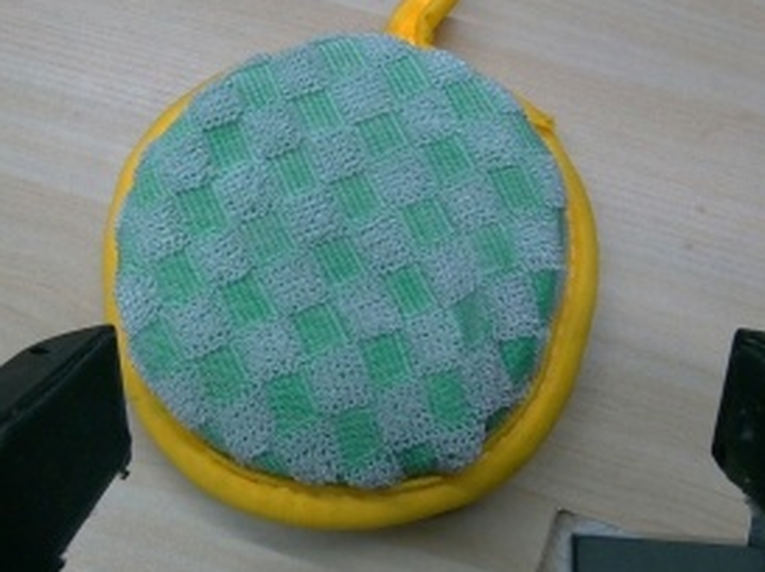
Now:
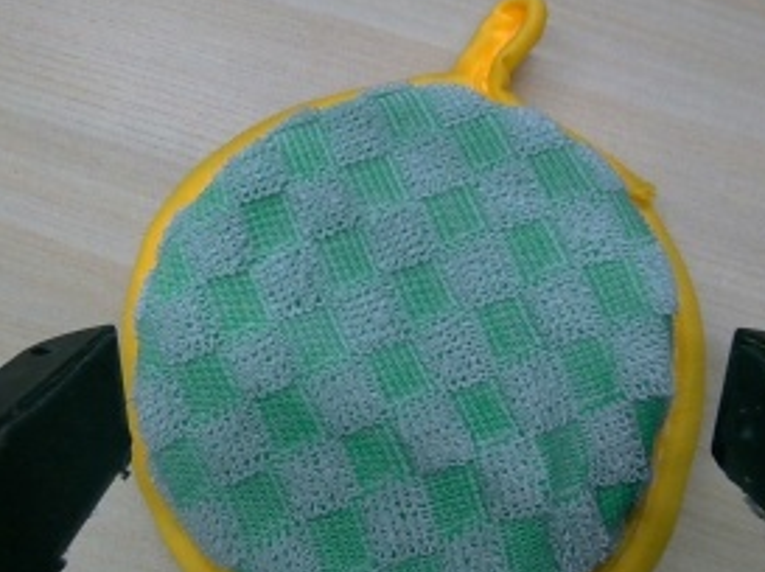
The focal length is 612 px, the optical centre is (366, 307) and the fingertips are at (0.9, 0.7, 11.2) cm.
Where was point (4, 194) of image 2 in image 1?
out of view
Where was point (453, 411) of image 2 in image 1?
[383, 289]
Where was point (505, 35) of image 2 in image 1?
out of view
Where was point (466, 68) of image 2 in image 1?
[396, 26]
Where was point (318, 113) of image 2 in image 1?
[267, 57]
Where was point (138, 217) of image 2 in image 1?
[116, 161]
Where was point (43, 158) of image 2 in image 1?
[30, 115]
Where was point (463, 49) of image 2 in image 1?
[394, 11]
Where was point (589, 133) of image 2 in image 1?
[505, 82]
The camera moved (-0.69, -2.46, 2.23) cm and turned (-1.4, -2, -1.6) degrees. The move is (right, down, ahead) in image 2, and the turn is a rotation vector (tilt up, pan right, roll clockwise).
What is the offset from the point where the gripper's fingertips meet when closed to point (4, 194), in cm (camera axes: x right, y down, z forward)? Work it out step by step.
In image 1: out of view, so can't triangulate
Estimated depth ≈ 15.6 cm
Right of the camera = (x - centre x) × depth / focal length = (4 - 366) × 15.6 / 612 = -9.2 cm
Down from the camera = (y - centre y) × depth / focal length = (194 - 307) × 15.6 / 612 = -2.9 cm
Offset = (right, down, depth) - fingertips = (-9.2, -2.9, 15.6) - (0.9, 0.7, 11.2) = (-10.1, -3.6, 4.4) cm
Between the fingers? no
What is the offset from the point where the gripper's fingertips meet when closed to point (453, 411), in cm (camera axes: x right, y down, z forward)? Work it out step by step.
In image 1: (383, 289)
Lens distortion: small
With the camera's turn undone = (383, 289) rotated by (1.4, 2, 1.6) degrees = (405, 275)
Disparity in y = 275 - 411 = -136 px
Pixels from centre = 275 - 307 = -32 px
Depth = (focal length × move down - pixels from centre × move ahead) / disparity = (612 × (-2.46) - (-32) × 2.23) / (-136) = (-1505.52 - (-71.36)) / (-136) = -1434.16 / (-136) = 10.5 cm
Right of the camera = (x - centre x) × depth / focal length = (453 - 366) × 10.5 / 612 = 1.5 cm
Down from the camera = (y - centre y) × depth / focal length = (411 - 307) × 10.5 / 612 = 1.8 cm
Offset = (right, down, depth) - fingertips = (1.5, 1.8, 10.5) - (0.9, 0.7, 11.2) = (0.6, 1.1, -0.7) cm
Between the fingers? yes
